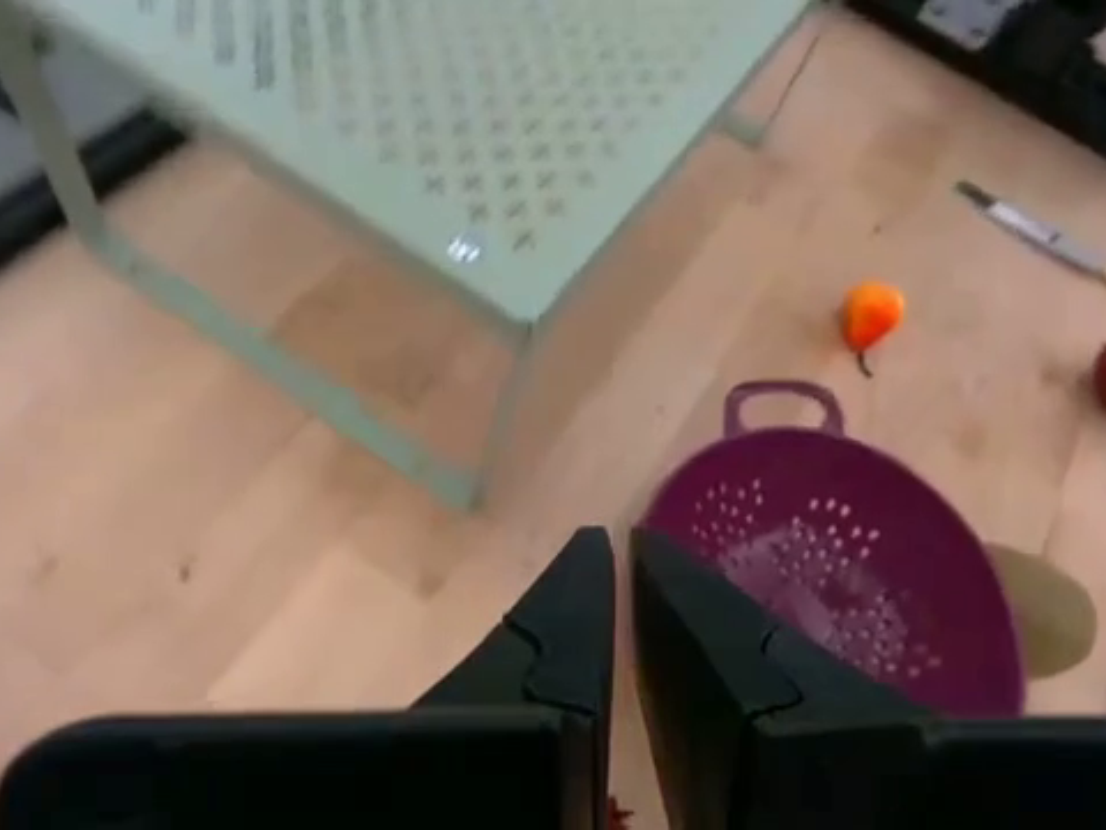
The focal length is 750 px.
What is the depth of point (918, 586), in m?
0.299
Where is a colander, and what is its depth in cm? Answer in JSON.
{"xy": [819, 522], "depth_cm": 31.3}
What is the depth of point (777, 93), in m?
0.497
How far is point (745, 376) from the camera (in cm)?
39.2
